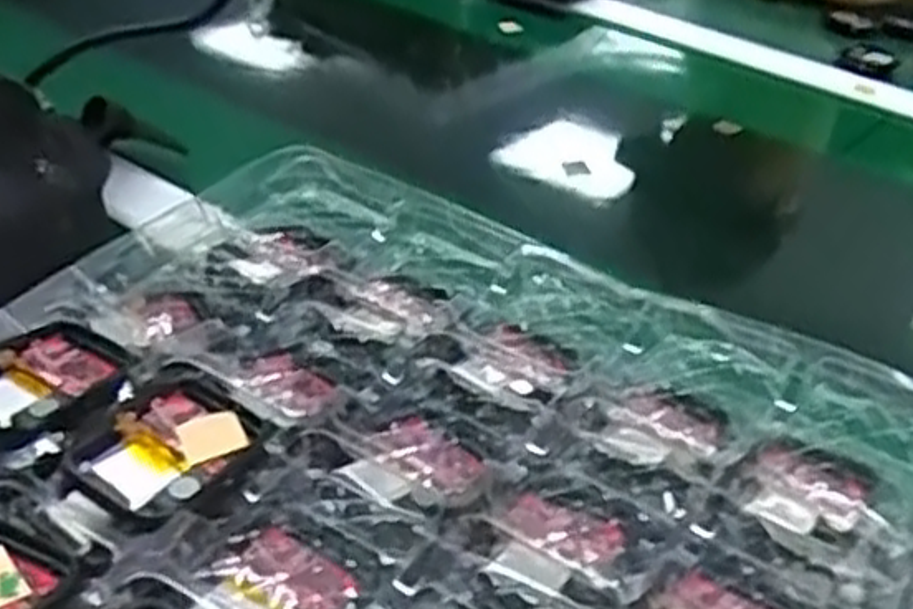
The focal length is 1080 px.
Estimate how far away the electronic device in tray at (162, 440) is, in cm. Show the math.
Edges: (96, 502), (237, 402)
Real span: about 4.4 cm
Apparent span = sqrt((237 - 96)^2 + (502 - 402)^2) = 173 px
Distance = focal length * real span / apparent span = 1080 * 4.4 / 173 = 27.5 cm
